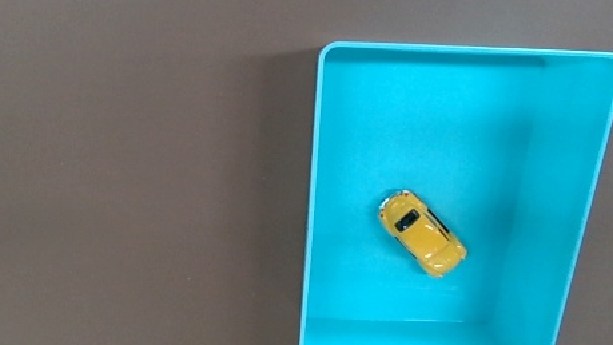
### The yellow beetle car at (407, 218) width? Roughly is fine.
Approximately 4 centimeters.

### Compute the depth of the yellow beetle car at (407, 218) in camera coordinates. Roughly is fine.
I'd say 52 centimeters.

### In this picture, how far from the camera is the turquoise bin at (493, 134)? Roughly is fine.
It's roughly 52 centimeters from the lens.

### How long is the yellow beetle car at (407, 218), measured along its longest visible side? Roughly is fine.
10 centimeters or so.

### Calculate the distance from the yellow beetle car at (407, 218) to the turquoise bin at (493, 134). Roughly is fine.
Straight line: 12 centimeters.

